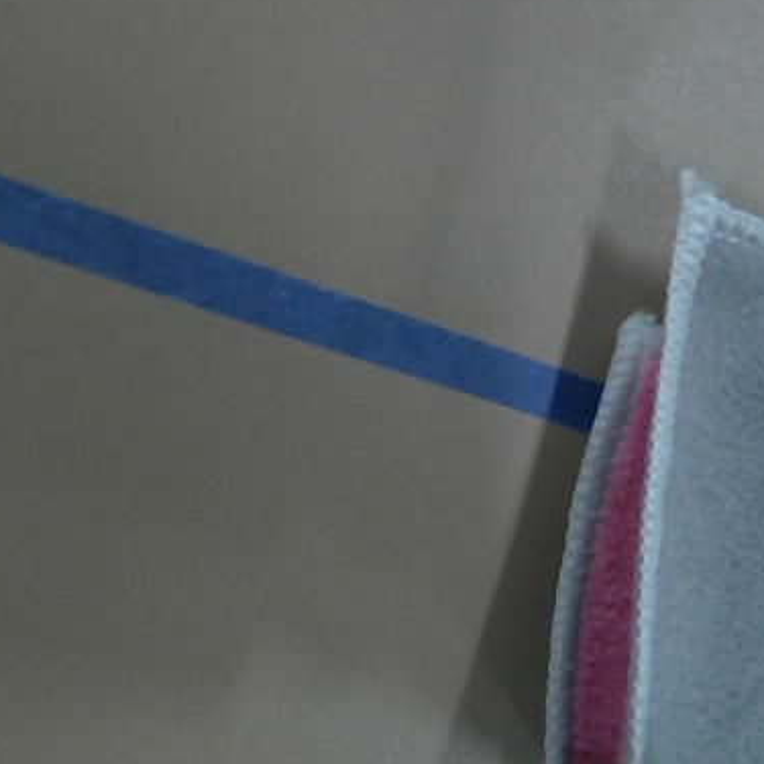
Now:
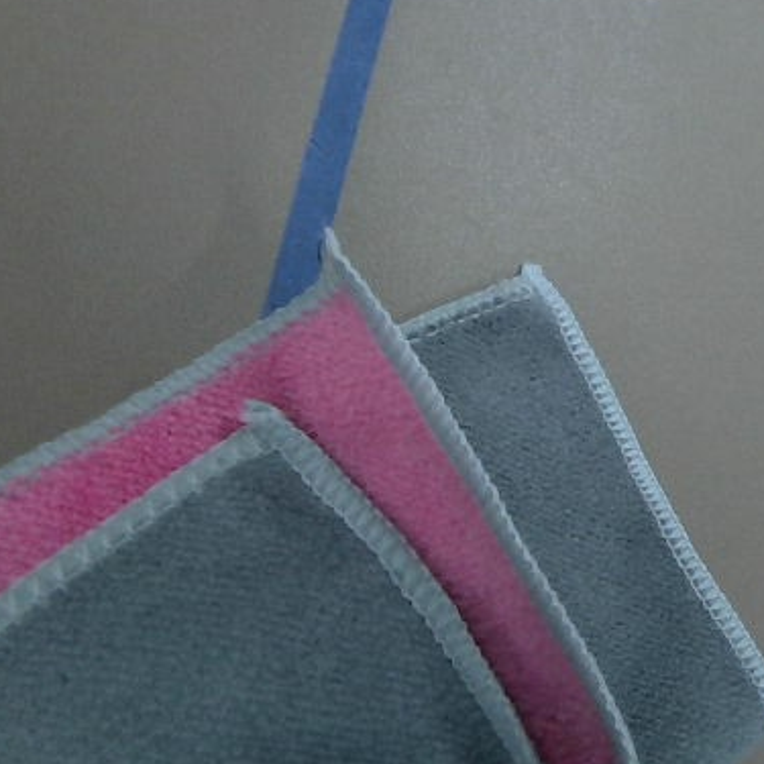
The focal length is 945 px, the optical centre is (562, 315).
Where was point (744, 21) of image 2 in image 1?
out of view
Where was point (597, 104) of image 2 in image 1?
out of view
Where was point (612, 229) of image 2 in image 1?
out of view
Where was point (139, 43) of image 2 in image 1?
out of view
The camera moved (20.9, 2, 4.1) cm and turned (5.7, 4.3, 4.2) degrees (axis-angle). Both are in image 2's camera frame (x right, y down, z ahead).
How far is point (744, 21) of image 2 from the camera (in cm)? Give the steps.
In image 1: out of view, so can't triangulate
Depth ~ 29.0 cm
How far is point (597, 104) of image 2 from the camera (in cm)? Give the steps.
In image 1: out of view, so can't triangulate
Depth ~ 26.3 cm
